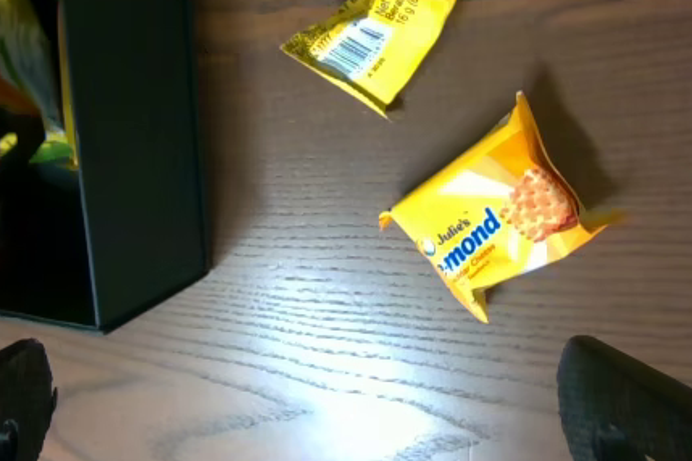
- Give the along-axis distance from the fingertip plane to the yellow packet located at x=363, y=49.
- about 5.0in
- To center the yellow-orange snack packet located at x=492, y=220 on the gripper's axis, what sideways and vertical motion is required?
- right: 2.9in; down: 0.9in
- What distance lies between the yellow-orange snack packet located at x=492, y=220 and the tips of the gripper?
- about 5.0in
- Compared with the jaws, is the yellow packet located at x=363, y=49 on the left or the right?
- right
